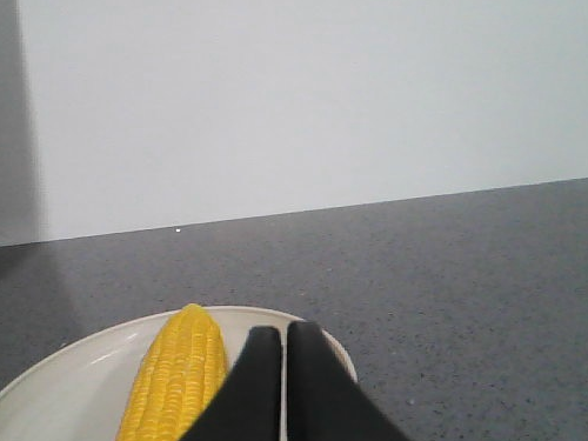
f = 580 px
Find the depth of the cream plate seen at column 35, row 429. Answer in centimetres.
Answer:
approx. 30.0cm
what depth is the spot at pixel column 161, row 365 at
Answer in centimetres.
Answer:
approx. 29.0cm
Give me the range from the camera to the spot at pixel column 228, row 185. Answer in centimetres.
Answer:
approx. 66.3cm
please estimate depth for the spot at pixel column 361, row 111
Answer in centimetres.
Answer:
approx. 64.1cm
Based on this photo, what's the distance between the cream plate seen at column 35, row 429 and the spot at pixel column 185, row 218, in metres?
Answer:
approx. 0.385m
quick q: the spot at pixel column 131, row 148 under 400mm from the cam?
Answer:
no
